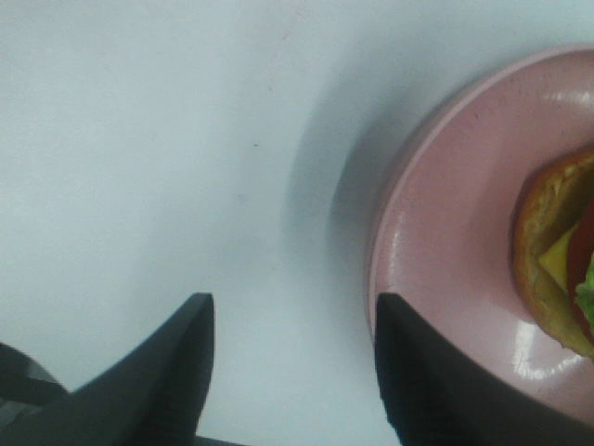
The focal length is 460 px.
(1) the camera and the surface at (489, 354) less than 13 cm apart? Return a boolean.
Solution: False
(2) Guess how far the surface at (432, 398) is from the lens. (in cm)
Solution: 8.5 cm
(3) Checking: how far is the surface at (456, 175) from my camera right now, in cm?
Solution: 22.4 cm
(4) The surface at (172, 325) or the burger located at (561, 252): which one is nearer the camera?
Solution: The surface at (172, 325)
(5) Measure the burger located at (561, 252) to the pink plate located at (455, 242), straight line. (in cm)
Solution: 4.7 cm
